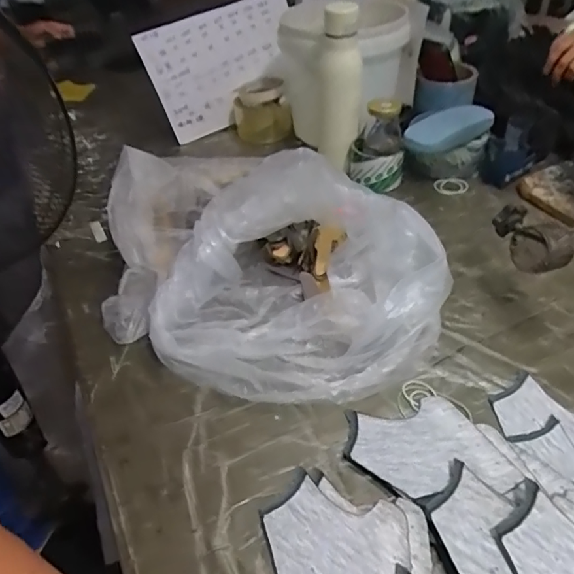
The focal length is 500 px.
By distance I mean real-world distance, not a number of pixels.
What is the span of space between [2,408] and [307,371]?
0.431 metres

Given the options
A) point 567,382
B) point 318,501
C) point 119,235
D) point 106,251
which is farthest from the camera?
point 106,251

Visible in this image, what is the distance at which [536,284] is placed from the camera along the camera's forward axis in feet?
1.959

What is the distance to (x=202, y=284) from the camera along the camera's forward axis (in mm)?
564

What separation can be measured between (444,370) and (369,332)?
0.086 metres

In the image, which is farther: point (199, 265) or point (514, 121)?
point (514, 121)

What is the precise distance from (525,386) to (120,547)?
0.387 metres

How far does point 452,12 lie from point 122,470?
108.3 centimetres

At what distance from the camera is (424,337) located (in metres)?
0.504

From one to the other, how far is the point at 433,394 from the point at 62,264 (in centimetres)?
50.5

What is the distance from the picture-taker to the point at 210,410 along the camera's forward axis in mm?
479

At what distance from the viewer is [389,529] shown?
1.262 feet

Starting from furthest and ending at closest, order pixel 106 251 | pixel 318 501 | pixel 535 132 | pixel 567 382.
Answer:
pixel 535 132, pixel 106 251, pixel 567 382, pixel 318 501

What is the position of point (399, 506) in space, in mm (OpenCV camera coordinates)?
(89, 175, 396)

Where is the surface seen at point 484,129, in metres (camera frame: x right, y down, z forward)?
(0.296, -0.236, 0.747)

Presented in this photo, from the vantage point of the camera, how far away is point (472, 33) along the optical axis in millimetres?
1081

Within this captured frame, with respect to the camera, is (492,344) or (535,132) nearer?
(492,344)

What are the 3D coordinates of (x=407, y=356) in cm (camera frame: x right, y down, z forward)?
(11.9, 6.9, 49.1)

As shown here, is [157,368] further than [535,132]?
No

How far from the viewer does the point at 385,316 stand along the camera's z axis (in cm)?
49.0

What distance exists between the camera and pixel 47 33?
1.147 m

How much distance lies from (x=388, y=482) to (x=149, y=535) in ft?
0.645

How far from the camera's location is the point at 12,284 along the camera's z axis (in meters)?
0.984
